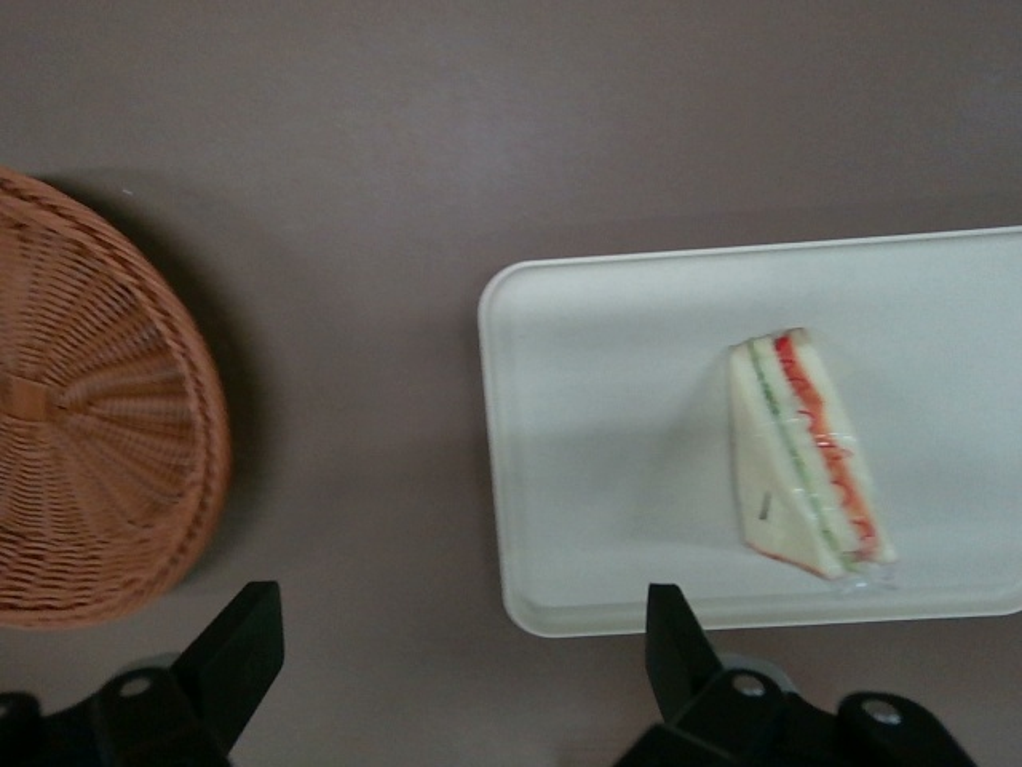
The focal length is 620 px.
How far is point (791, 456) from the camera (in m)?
0.344
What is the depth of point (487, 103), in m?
0.359
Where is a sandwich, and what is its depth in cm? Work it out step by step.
Pixel: (807, 456)
Opposite edges: (753, 339), (830, 579)
Size in the image = √((830 - 753)² + (579 - 339)²) = 252 px
Actual size ≈ 14.6 cm
Depth = focal length × actual size / size in the image = 620 × 14.6 / 252 = 35.9 cm
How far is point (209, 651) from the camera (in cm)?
11.5
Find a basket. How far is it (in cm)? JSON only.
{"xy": [96, 464], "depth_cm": 41.3}
